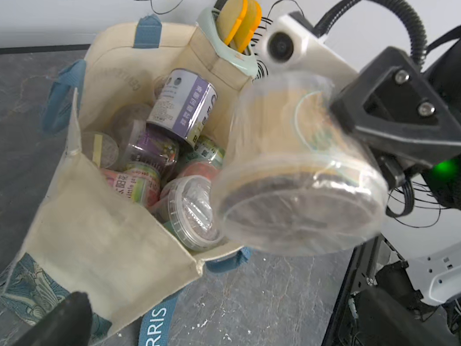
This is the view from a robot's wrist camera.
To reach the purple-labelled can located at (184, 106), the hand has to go left.
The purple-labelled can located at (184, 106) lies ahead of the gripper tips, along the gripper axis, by twelve inches.
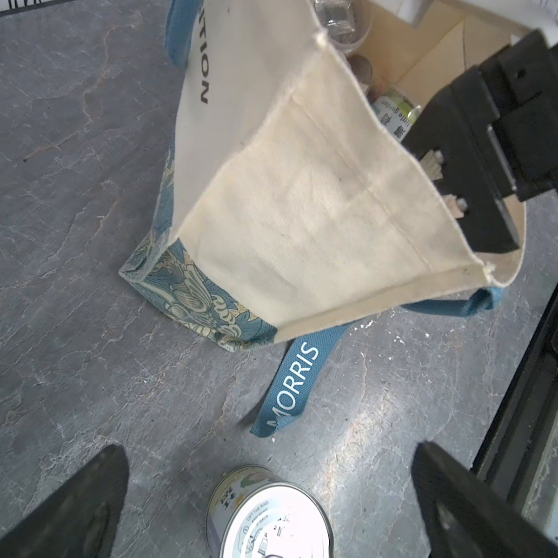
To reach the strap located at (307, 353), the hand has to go right.
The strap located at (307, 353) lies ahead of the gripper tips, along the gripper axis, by seven inches.
